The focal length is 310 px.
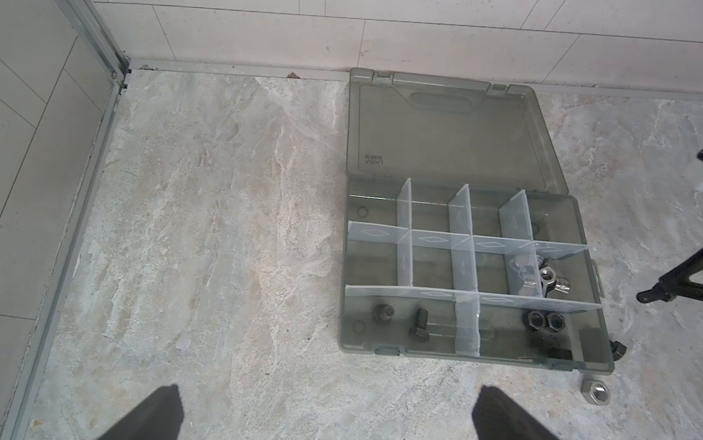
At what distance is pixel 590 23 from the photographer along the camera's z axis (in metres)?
0.483

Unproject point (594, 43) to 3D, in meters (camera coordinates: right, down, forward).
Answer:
(0.369, -0.252, 0.512)

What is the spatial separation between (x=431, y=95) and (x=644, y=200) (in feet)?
1.138

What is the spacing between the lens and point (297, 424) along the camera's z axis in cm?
33.7

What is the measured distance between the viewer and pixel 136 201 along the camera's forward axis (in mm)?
398

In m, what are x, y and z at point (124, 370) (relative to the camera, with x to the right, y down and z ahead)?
(-0.253, 0.157, 0.330)

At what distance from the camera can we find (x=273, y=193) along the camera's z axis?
1.406 ft

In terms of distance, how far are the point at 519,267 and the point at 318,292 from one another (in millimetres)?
253

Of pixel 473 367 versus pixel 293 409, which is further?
pixel 473 367

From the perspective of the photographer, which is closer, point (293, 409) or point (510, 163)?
point (293, 409)

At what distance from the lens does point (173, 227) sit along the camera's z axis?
1.286ft

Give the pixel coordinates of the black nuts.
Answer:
[538, 321]

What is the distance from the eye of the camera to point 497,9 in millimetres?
459

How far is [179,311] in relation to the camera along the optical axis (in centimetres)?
35.9

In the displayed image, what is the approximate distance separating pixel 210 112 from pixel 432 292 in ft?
1.294

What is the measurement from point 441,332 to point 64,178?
1.776 feet

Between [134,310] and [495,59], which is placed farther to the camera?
[495,59]

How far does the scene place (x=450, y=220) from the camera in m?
0.440
